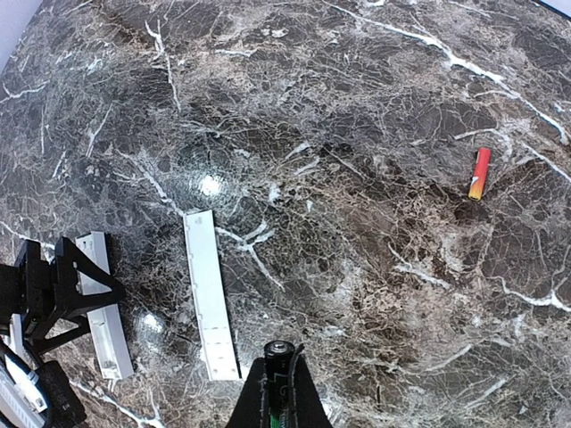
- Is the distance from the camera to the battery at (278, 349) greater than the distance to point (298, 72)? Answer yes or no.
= No
